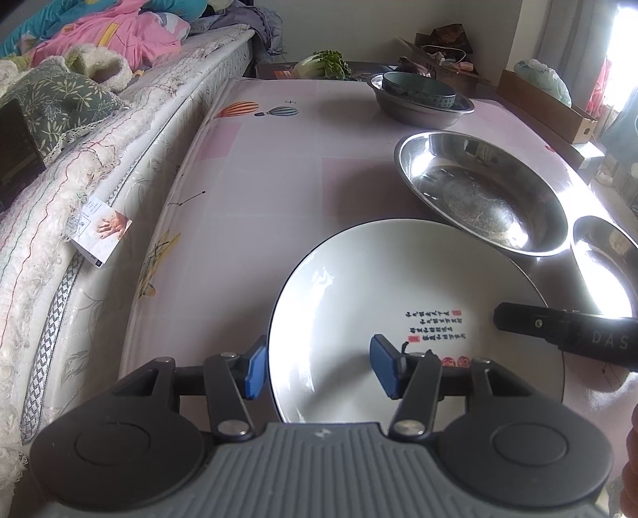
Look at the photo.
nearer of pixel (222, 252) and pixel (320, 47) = pixel (222, 252)
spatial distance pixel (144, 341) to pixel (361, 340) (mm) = 147
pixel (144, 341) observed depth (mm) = 177
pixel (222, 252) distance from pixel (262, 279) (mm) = 42
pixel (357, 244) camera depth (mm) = 183
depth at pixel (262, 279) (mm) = 210
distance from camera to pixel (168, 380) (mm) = 76
